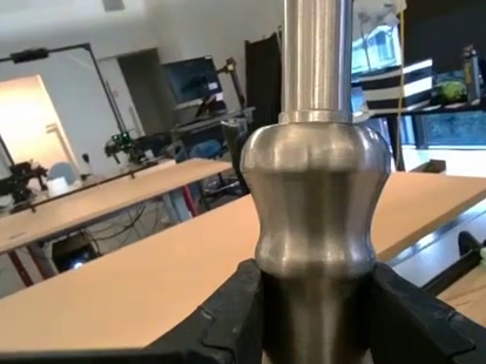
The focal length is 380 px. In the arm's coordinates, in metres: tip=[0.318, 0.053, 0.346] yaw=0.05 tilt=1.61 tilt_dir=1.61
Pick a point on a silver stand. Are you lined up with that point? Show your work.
Silver stand: at (314, 176)
Going straight down, the gripper lands: below the image
Gap right in the image ≈ 0.004 m
Gap up in the image ≈ -0.021 m (measured parallel to the ground, though from here the point appears above the landing spot)
Image right, in the arm's axes = (cos(yaw), sin(yaw)) = (cos(0.05), sin(0.05)) = (0.999, 0.050)
Image up, in the arm's axes = (-sin(yaw), cos(yaw)) = (-0.050, 0.999)
Move = gap right · image right + gap up · image up = 0.004 · (0.999, 0.050) + (-0.021) · (-0.050, 0.999) = (0.005, -0.021) m
New position = tip + move = (0.318, 0.053) + (0.005, -0.021) = (0.323, 0.032) m
Length of the move = √(0.005² + (-0.021)²) = 0.022 m
Lined up (within 0.02 m)? 0.022 ≥ 0.02, so no
